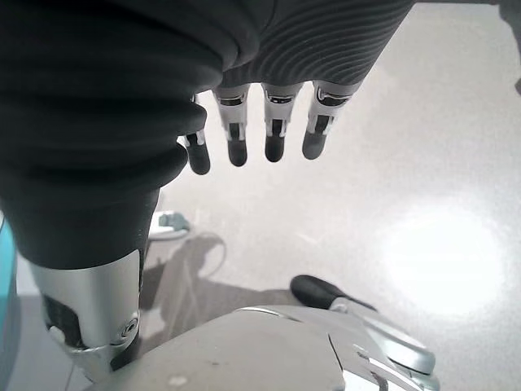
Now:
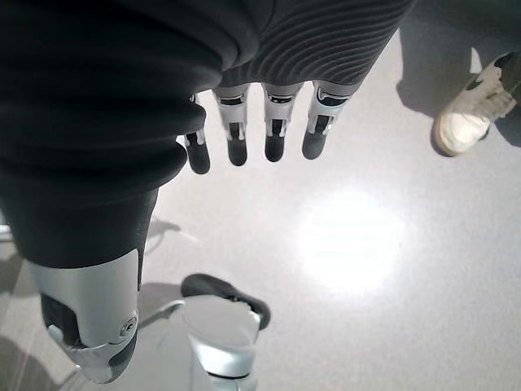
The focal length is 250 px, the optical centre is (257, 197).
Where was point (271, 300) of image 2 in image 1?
[379, 306]
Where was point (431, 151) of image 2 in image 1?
out of view
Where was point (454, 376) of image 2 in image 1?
out of view
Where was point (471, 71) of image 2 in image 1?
out of view
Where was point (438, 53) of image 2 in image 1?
out of view
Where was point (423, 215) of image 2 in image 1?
out of view
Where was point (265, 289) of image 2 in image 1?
[372, 294]
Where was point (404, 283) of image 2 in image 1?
out of view
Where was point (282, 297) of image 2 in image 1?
[390, 303]
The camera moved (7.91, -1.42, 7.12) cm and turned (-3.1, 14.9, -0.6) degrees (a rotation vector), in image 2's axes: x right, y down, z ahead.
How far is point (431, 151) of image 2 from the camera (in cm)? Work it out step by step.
Same point in image 1: out of view, so can't triangulate
Depth by eye ≈ 55.0 cm
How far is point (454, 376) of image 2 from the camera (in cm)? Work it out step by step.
Same point in image 1: out of view, so can't triangulate
Depth by eye ≈ 50.5 cm
